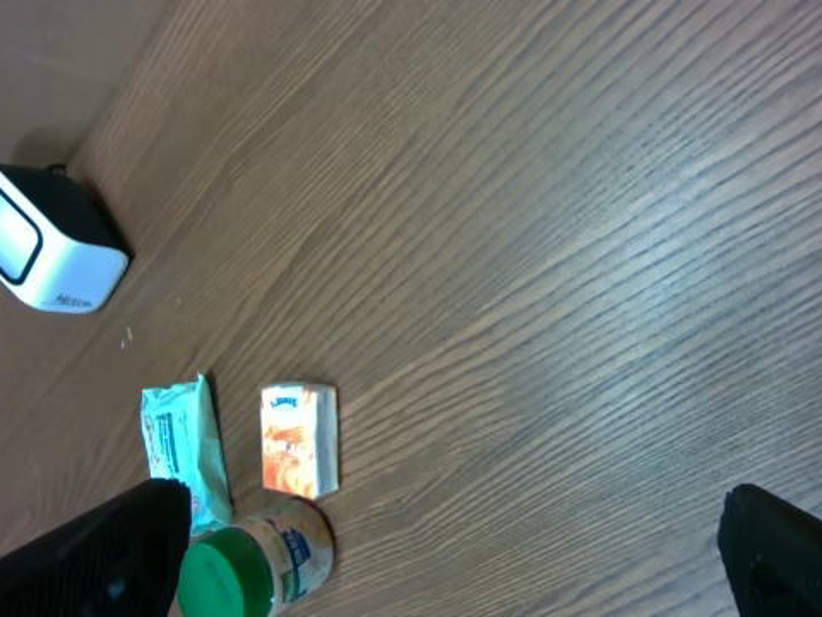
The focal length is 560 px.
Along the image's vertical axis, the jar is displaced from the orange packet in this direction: down.
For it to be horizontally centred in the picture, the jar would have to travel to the right.
